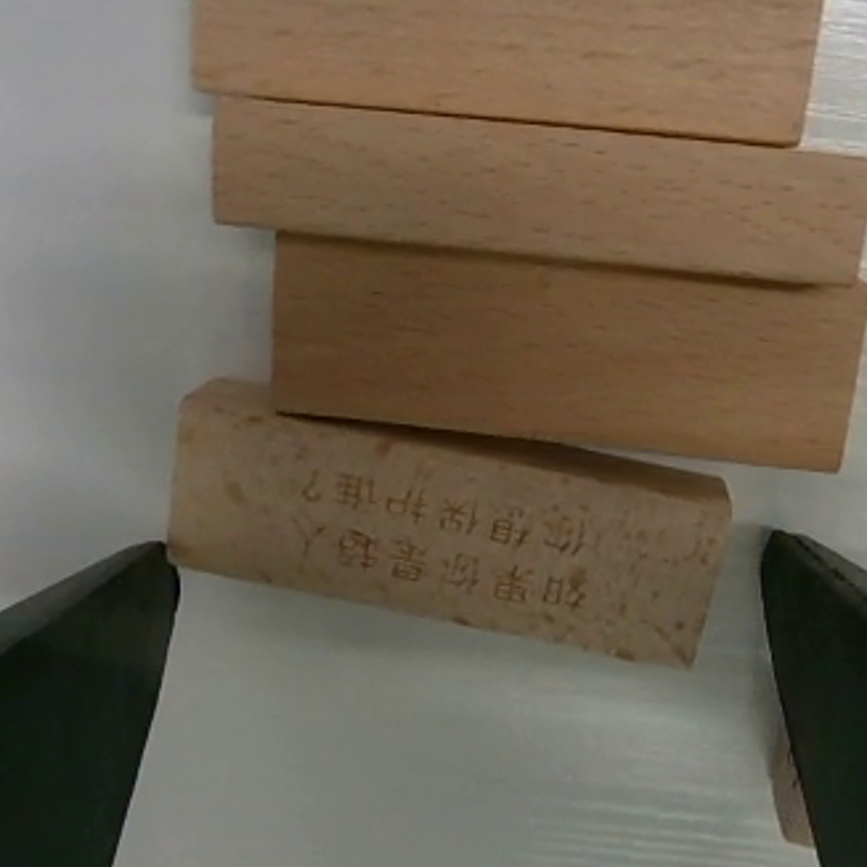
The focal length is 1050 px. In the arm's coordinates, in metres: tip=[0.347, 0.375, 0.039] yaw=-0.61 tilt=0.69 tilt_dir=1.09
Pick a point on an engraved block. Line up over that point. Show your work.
Engraved block: at (449, 526)
Where the gripper would land: (467, 567)
Gap right in the picture ≈ -0.002 m
Gap up in the picture ≈ 0.007 m
Picture right, in the arm's axes = (cos(yaw), sin(yaw)) = (cos(-0.61), sin(-0.61)) = (0.820, -0.573)
Picture up, in the arm's axes = (-sin(yaw), cos(yaw)) = (0.573, 0.820)
Move = gap right * picture right + gap up * picture up = -0.002 * (0.820, -0.573) + 0.007 * (0.573, 0.820) = (0.002, 0.007) m
Target = tip + move = (0.347, 0.375) + (0.002, 0.007) = (0.349, 0.382) m
Distance to move = sqrt(0.002^2 + 0.007^2) = 0.007 m
Lined up to begin with (within 0.02 m)? 0.007 < 0.02, so yes
